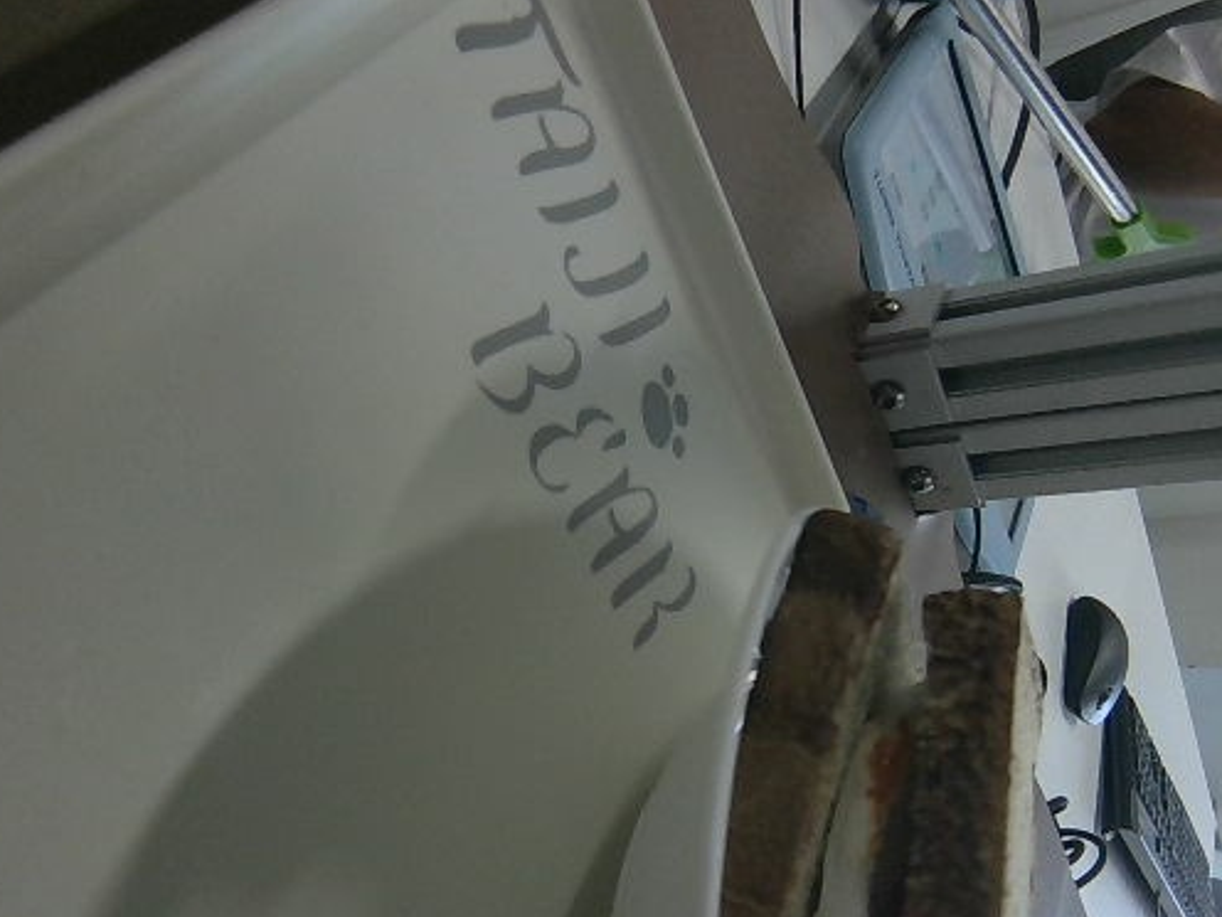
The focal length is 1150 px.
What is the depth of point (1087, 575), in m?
1.014
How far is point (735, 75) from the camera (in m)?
0.294
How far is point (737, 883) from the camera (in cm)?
18.0
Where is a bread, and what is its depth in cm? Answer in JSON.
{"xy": [883, 782], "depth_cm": 18.9}
